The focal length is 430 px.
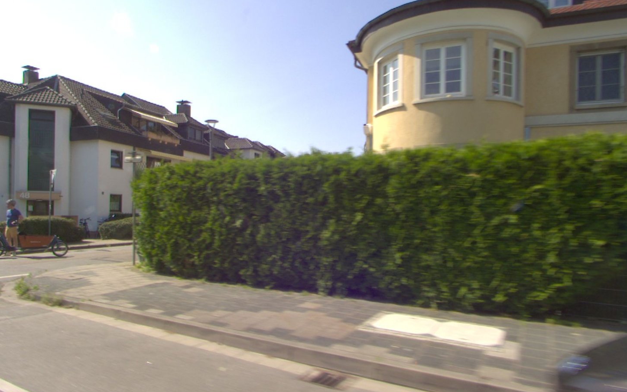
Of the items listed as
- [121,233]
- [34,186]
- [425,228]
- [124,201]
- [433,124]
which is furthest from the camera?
[124,201]

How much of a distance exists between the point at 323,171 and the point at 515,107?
8176 millimetres

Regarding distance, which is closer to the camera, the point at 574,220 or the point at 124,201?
the point at 574,220

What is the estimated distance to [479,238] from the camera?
6.36 metres

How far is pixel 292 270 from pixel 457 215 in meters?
3.01

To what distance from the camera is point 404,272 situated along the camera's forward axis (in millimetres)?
6857

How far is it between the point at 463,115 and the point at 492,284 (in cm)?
725

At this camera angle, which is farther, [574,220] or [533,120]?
[533,120]

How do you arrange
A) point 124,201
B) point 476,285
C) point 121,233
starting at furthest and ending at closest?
point 124,201 > point 121,233 > point 476,285

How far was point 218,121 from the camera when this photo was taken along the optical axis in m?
15.1

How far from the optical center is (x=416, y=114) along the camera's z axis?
13.0 meters

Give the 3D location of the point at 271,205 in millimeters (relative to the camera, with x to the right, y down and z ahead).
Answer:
(-808, 173, 8028)

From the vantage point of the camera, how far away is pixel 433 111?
41.7 ft

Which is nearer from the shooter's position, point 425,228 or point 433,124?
point 425,228

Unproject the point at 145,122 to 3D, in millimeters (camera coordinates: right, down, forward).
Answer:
(-14063, -5917, 34798)

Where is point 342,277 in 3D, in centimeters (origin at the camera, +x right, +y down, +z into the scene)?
(49, 137, 741)

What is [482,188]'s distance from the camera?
21.0ft

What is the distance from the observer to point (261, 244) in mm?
8036

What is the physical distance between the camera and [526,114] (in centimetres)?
1400

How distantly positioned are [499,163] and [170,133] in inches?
1165

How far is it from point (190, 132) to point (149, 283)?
31619 millimetres

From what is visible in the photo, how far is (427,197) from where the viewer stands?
6.74 m

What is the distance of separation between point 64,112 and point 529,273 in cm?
2770
